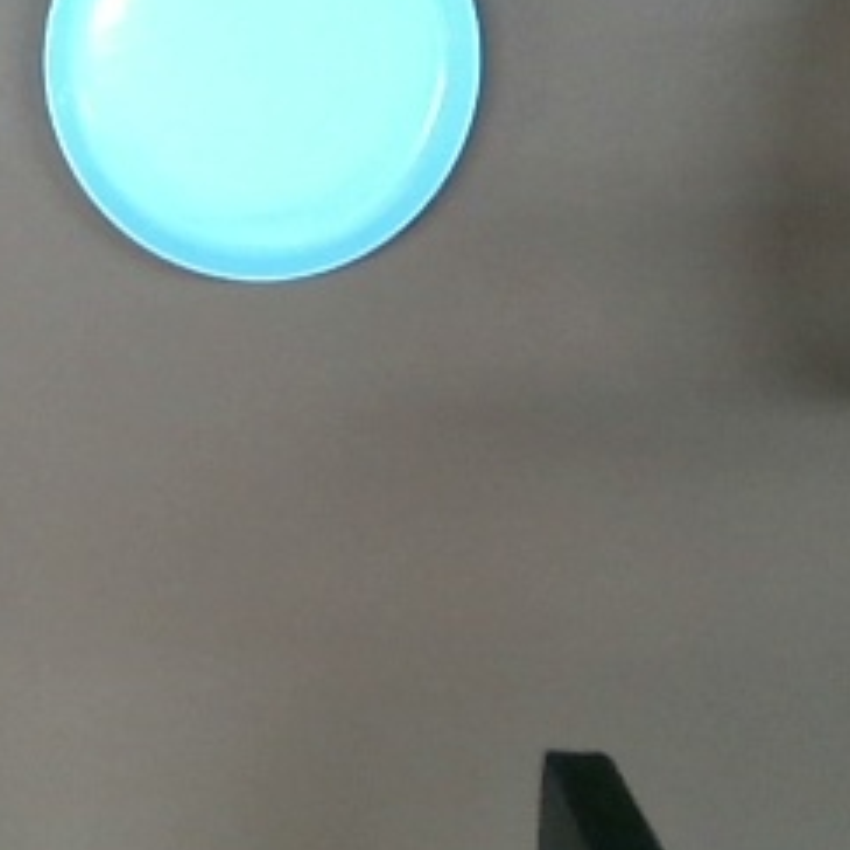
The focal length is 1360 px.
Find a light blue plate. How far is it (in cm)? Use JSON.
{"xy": [264, 19], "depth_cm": 58.6}
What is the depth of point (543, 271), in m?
0.612
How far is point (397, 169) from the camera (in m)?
0.595
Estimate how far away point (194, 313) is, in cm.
61.8
